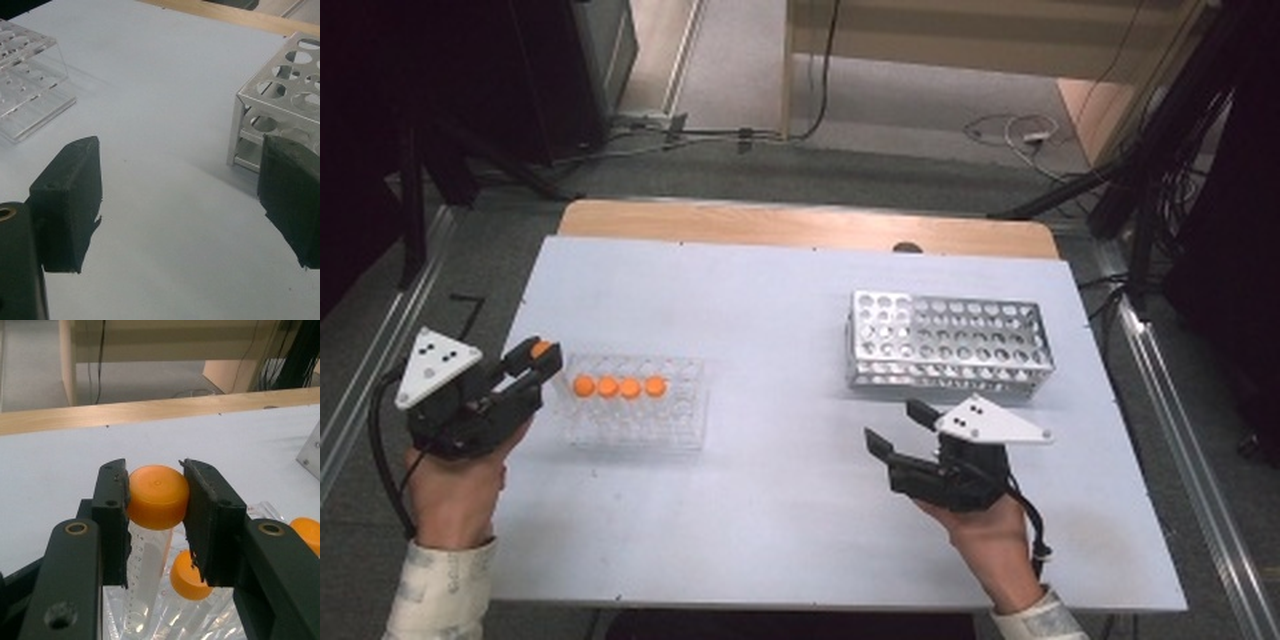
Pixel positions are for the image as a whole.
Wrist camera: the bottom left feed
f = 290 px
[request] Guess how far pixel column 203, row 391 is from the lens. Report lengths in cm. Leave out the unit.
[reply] 217.7
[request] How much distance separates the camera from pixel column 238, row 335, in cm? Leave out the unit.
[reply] 163.8
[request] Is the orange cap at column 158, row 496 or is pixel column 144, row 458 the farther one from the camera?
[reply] pixel column 144, row 458
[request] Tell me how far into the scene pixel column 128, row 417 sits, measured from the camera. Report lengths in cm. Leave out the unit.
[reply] 48.9
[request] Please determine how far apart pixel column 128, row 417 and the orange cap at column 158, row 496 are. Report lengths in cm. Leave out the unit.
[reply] 41.2
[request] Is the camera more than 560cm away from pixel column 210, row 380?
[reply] no
